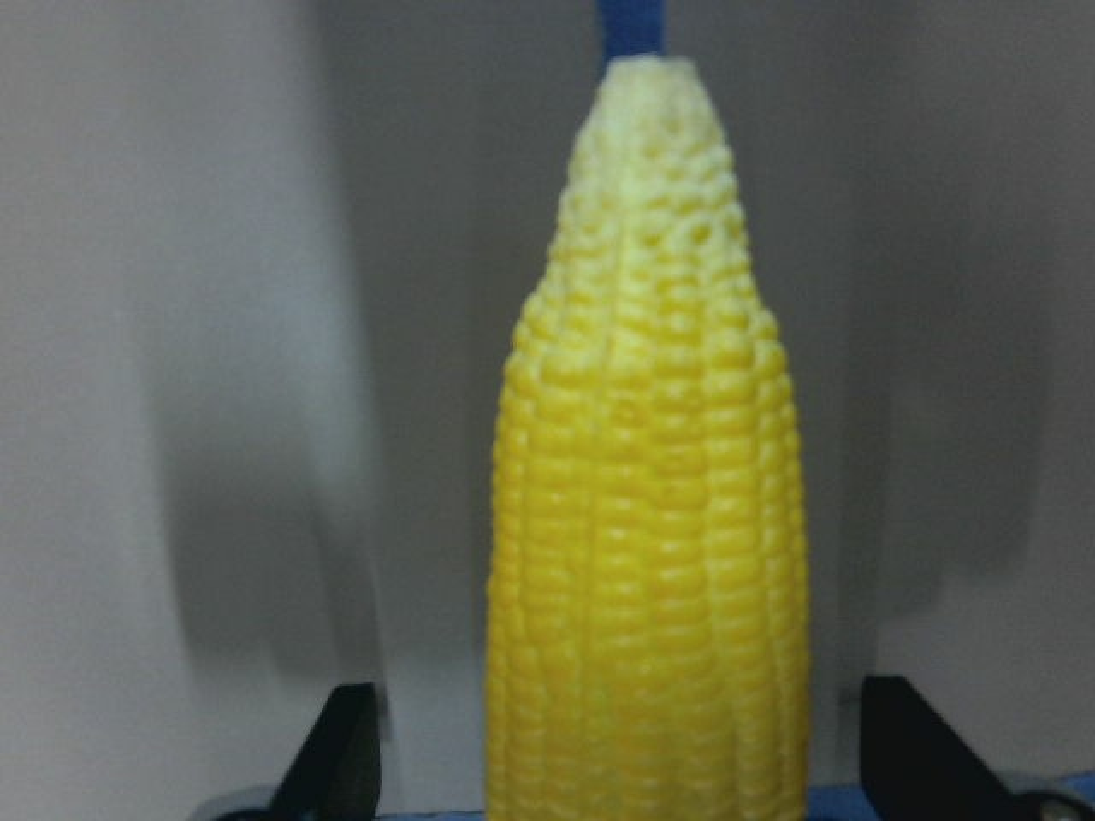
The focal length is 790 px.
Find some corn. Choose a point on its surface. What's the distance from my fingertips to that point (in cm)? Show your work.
Where the fingertips would meet: at (613, 698), depth ≈ 16.0 cm
Corn: at (647, 659), depth ≈ 11.0 cm
Ahead = object depth - fingertip depth = 11.0 - 16.0 = -5.0 cm
Right of the fingertips ≈ 0.1 cm
Down from the fingertips ≈ -2.3 cm
Distance = sqrt(ahead^2 + right^2 + down^2) = sqrt((-5.0)^2 + 0.1^2 + (-2.3)^2) = 5.5 cm
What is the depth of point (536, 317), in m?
0.11
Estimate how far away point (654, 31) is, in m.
0.13
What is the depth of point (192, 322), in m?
0.14
